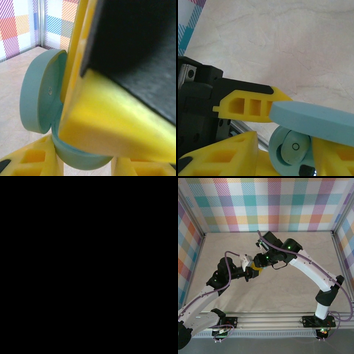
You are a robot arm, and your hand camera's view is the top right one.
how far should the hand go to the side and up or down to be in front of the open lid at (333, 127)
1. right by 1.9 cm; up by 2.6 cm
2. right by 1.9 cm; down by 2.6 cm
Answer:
1
